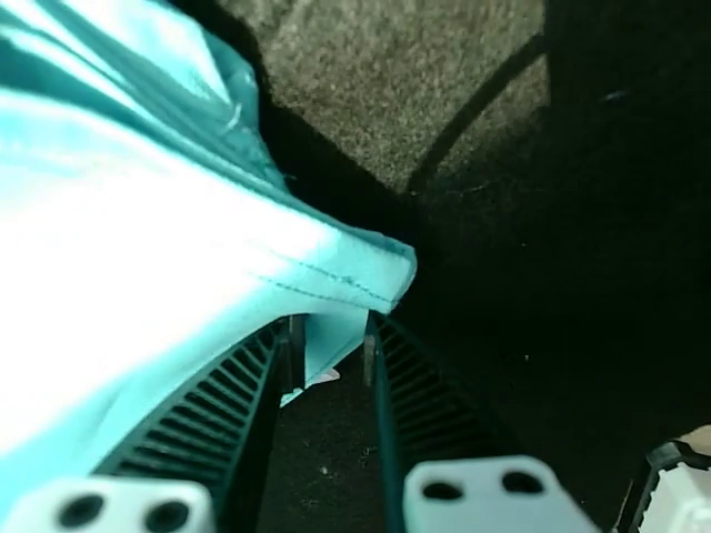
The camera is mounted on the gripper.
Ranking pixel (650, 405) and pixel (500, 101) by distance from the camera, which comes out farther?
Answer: Probably pixel (650, 405).
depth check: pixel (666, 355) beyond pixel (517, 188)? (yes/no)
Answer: Yes.
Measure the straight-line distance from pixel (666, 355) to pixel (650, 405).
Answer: About 2.2 centimetres.
